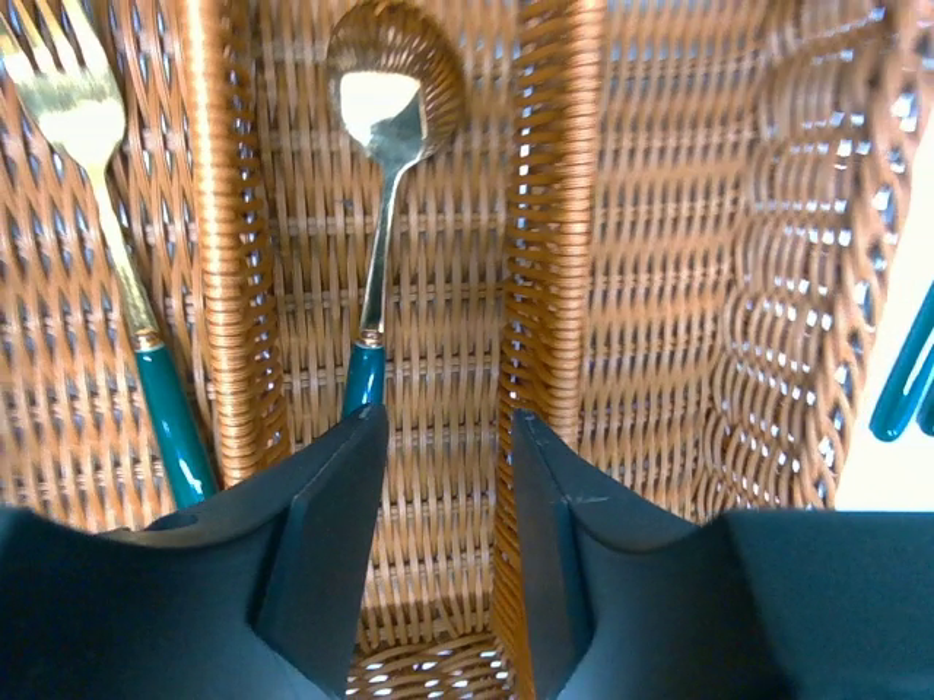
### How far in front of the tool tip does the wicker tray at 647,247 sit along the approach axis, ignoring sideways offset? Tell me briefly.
Something like 81 mm.

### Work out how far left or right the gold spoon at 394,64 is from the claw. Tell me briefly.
Looks like 15 mm left.

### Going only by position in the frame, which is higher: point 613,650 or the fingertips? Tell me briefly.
The fingertips are higher in the frame.

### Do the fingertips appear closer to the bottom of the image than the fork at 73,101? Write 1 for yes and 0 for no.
1.

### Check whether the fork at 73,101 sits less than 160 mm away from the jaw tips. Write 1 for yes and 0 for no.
1

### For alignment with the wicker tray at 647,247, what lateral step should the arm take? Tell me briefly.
Estimate: 71 mm right.

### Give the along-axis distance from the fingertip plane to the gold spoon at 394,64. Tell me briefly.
About 86 mm.

